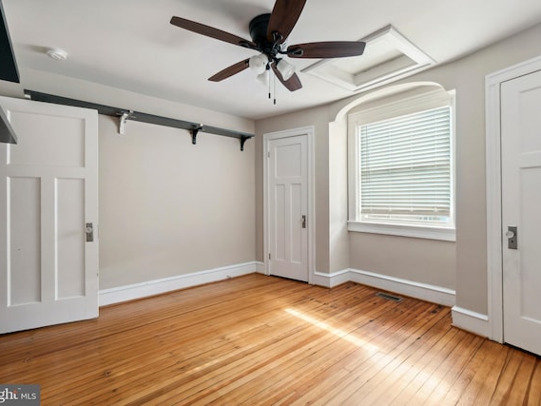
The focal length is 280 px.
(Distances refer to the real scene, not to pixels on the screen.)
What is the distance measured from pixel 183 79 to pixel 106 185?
58.8 inches

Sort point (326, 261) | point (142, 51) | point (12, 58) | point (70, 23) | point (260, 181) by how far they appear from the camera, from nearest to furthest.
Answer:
point (12, 58) → point (70, 23) → point (142, 51) → point (326, 261) → point (260, 181)

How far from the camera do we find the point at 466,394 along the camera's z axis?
1727 mm

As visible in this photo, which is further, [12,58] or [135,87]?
[135,87]

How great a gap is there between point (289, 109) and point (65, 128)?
8.92ft

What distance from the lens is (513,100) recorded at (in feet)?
7.20

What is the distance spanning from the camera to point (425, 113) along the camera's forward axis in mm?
3334

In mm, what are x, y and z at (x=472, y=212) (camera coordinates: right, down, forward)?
(1833, 86, 2489)

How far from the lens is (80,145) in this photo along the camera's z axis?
2911 mm

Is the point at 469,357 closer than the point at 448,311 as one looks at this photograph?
Yes

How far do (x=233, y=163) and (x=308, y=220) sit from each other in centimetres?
150

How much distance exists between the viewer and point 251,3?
1.86 metres

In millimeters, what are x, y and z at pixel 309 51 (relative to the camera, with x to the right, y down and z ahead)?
(272, -1048, 1933)

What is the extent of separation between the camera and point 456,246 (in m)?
2.60

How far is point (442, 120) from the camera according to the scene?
3.19 m

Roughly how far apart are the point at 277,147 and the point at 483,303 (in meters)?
3.22

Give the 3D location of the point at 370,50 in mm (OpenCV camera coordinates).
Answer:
(977, -1486, 2704)

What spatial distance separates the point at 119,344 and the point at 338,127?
11.8 feet

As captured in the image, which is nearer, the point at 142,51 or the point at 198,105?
the point at 142,51

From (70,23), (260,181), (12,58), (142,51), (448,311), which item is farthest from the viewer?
(260,181)

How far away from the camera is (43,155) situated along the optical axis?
9.07 feet

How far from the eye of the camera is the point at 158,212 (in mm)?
3670

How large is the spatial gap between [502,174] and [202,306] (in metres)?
3.21
